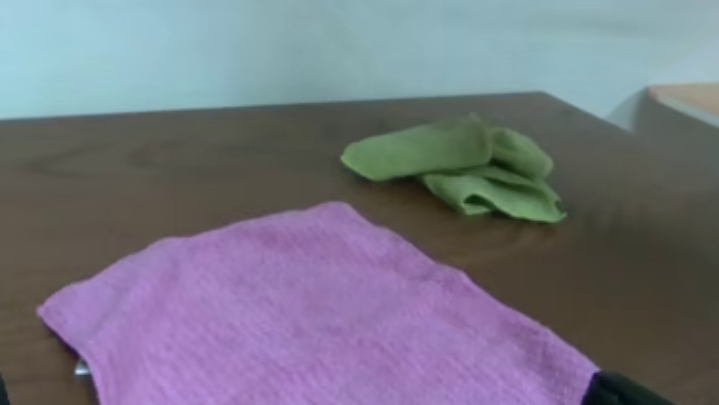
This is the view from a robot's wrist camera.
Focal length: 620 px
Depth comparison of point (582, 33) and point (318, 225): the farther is point (582, 33).
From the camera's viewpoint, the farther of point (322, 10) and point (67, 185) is point (322, 10).
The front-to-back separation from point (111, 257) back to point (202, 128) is 23 cm.
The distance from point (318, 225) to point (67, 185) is 22 cm.
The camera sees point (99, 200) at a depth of 49 cm.
